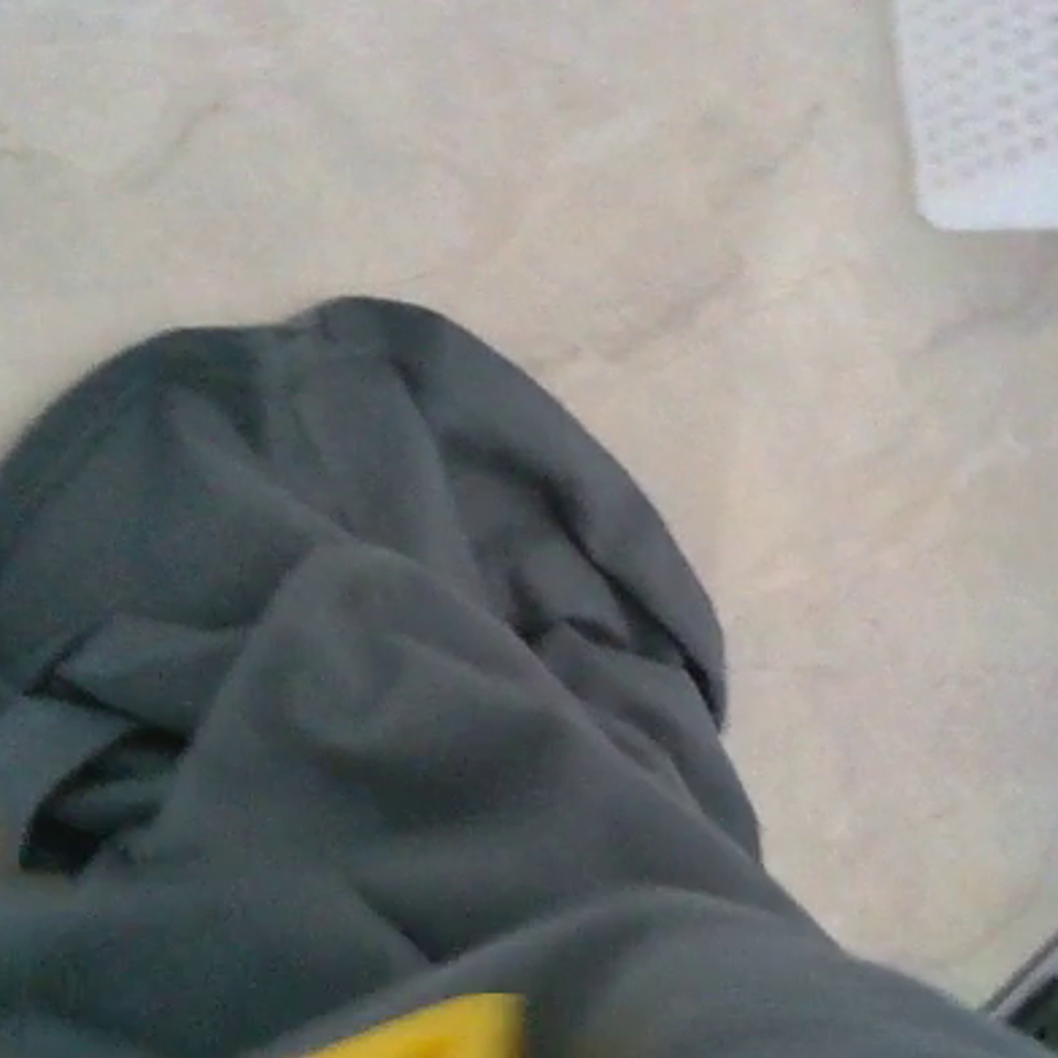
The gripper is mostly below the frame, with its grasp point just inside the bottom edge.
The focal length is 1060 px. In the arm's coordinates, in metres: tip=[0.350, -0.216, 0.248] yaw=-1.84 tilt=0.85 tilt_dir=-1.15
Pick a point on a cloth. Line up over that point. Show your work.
Cloth: pixel (327, 662)
Spot straight below the gripper: (22, 837)
Gap right in the picture ≈ 0.057 m
Gap up in the picture ≈ 0.041 m
Picture right, in the arm's axes = (cos(yaw), sin(yaw)) = (cos(-1.84), sin(-1.84)) = (-0.266, -0.964)
Picture up, in the arm's axes = (-sin(yaw), cos(yaw)) = (0.964, -0.266)
Move = gap right × picture right + gap up × picture up = 0.057 × (-0.266, -0.964) + 0.041 × (0.964, -0.266) = (0.024, -0.066) m
Target = tip + move = (0.350, -0.216) + (0.024, -0.066) = (0.374, -0.282) m
Distance to move = √(0.024² + (-0.066)²) = 0.070 m
Lined up before moving (within 0.02 m)? 0.070 ≥ 0.02, so no
